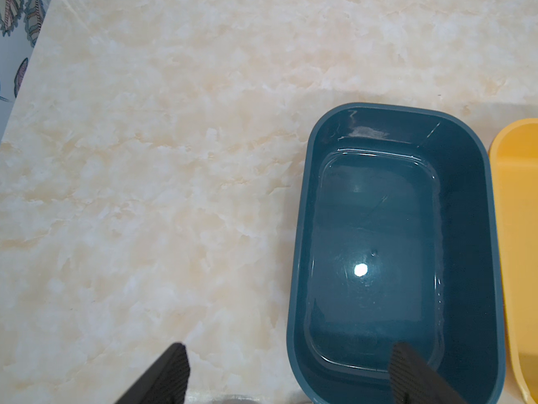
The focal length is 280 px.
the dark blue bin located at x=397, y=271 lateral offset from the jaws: Right by 0.109 m.
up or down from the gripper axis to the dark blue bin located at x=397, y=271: Down.
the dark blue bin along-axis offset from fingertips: 0.161 m.
